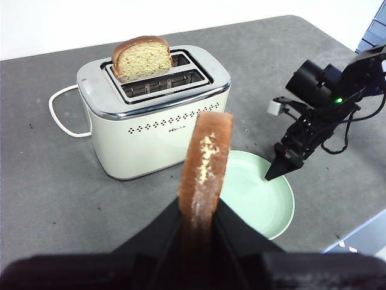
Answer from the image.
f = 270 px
Prompt: Need depth of the toaster at (154, 115) from the camera.
A: 0.409 m B: 1.196 m C: 0.700 m D: 0.239 m
Response: A

Prompt: Need depth of the spot at (177, 26) from the camera.
A: 0.939 m B: 0.529 m
Response: A

Prompt: Need depth of the spot at (314, 208) from the camera.
A: 0.915 m B: 0.537 m
Response: B

Prompt: Need depth of the spot at (278, 59) from the camera.
A: 0.628 m B: 0.892 m
Response: B

Prompt: Need depth of the bread at (206, 163) from the camera.
A: 0.202 m B: 0.070 m C: 0.142 m D: 0.099 m
Response: D

Prompt: Need depth of the spot at (177, 139) from the camera.
A: 0.483 m B: 0.271 m
Response: A

